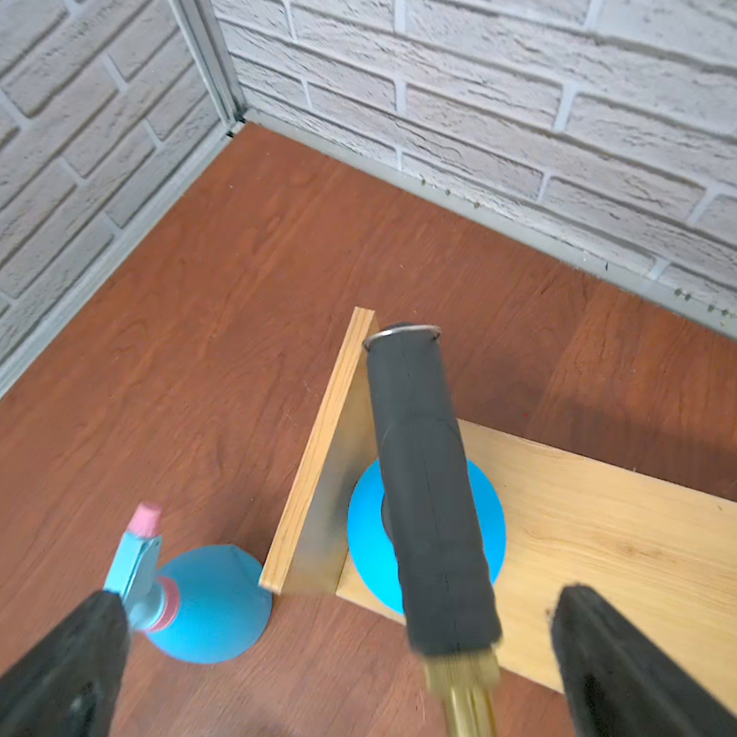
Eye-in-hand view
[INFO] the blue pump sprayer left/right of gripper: left
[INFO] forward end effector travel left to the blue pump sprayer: 6.5 inches
